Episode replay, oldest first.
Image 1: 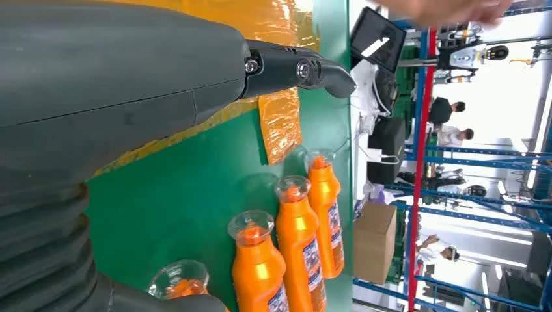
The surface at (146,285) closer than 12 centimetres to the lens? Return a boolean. False
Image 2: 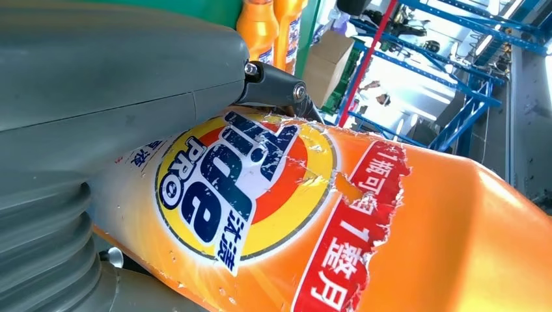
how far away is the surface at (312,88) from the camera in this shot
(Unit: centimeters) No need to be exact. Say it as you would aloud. One hundred seven centimetres.
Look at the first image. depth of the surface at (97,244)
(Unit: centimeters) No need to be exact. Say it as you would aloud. Twenty-four centimetres.
